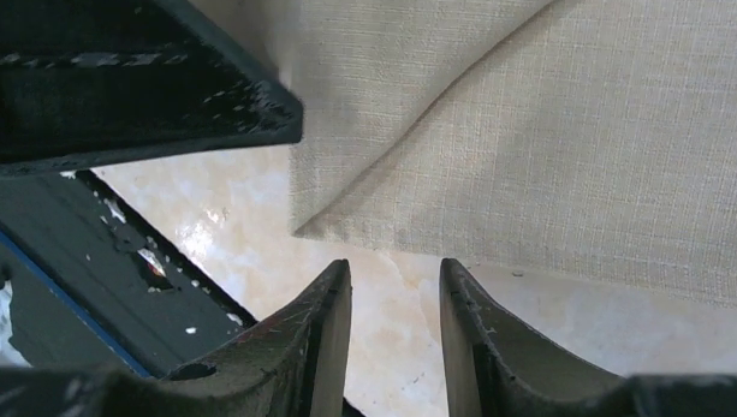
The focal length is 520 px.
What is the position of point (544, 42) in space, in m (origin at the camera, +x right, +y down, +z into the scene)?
(0.054, -0.051, 0.155)

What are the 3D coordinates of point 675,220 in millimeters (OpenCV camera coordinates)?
(94, 4, 152)

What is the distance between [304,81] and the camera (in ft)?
0.626

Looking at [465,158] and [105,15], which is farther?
[465,158]

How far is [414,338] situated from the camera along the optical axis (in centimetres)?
20.2

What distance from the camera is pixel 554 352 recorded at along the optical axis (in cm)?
8.2

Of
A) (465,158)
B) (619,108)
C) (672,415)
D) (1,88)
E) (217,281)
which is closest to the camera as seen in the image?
(672,415)

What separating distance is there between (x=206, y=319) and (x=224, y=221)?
1.90 inches

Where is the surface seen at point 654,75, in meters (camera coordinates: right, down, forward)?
(0.084, -0.039, 0.145)

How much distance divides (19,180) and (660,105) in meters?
0.284

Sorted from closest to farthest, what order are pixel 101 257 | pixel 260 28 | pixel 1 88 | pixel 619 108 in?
1. pixel 1 88
2. pixel 619 108
3. pixel 260 28
4. pixel 101 257

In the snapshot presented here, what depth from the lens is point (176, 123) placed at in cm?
13.6

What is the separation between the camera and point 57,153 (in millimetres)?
125

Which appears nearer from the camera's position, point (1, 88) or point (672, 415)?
point (672, 415)

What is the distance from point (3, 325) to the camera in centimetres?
29.2

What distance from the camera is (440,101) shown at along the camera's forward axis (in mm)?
172

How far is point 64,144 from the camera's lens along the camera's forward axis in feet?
0.419

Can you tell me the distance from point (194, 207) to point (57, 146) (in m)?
0.104

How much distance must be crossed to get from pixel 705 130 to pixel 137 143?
15.5 centimetres

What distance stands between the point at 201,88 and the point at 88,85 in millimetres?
25

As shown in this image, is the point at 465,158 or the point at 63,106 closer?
the point at 63,106

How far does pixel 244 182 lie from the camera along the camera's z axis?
0.216 m
